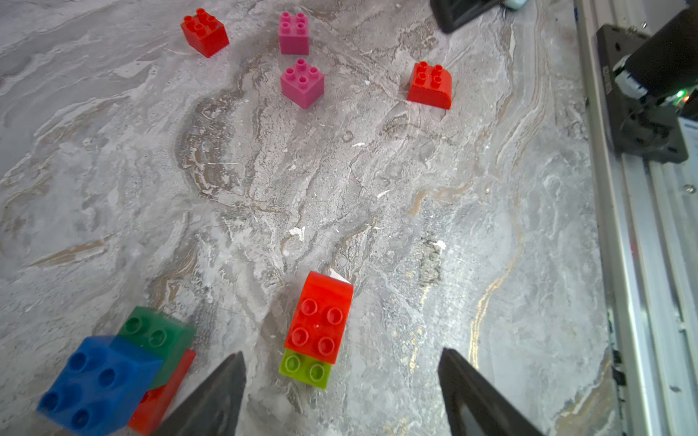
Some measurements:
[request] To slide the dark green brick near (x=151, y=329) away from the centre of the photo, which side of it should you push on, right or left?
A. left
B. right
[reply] B. right
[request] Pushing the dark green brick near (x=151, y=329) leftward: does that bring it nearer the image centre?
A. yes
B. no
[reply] B. no
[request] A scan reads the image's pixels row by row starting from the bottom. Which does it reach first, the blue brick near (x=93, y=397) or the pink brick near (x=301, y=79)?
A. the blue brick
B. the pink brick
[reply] A. the blue brick
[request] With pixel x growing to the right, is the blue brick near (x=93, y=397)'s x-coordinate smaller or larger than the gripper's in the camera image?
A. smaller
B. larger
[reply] A. smaller
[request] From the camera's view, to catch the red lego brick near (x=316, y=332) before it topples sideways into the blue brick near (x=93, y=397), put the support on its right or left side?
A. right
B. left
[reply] B. left
